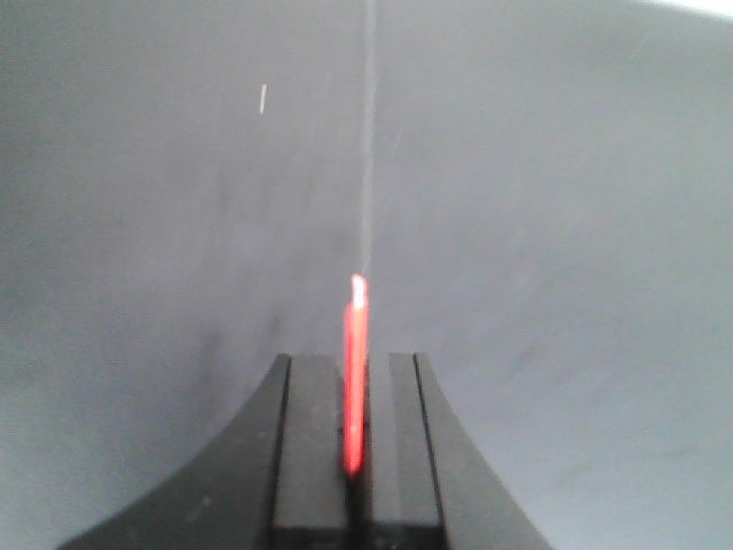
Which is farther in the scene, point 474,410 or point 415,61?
point 415,61

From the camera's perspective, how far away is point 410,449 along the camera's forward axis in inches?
3.25

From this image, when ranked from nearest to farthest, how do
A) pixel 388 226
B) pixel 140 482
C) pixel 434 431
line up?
1. pixel 434 431
2. pixel 140 482
3. pixel 388 226

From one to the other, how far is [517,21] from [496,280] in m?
0.177

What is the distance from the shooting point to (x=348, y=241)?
246 mm

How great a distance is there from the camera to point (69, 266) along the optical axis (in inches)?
8.53

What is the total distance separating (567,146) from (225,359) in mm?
206

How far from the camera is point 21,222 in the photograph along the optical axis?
221mm

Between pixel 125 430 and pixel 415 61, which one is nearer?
pixel 125 430

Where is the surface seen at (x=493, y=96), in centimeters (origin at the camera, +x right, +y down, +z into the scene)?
(7.4, -8.2, 30.6)

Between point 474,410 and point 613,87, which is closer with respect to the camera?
point 474,410

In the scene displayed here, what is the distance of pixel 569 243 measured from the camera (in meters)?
0.269

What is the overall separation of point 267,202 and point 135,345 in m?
0.080

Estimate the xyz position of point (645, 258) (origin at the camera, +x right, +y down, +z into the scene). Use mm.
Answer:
(139, 4, 273)

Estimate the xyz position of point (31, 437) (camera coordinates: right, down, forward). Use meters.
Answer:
(-0.106, 0.062, 0.187)

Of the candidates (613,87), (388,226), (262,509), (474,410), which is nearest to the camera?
(262,509)

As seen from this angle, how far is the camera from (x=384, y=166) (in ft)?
0.884

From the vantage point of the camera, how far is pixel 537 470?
0.705 ft

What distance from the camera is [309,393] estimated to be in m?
0.098

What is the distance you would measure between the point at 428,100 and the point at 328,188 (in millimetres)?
81

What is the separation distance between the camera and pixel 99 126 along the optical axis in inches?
9.82

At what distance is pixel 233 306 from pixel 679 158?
25.2 centimetres

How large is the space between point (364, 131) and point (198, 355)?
134 millimetres
